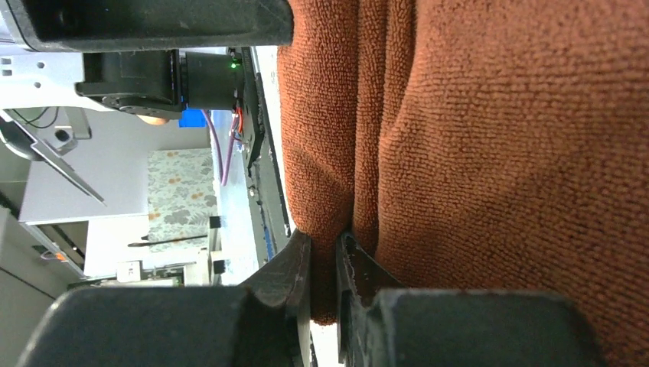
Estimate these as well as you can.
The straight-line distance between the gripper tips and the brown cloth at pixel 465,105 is 8.8 centimeters.
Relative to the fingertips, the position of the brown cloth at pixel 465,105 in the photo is higher.
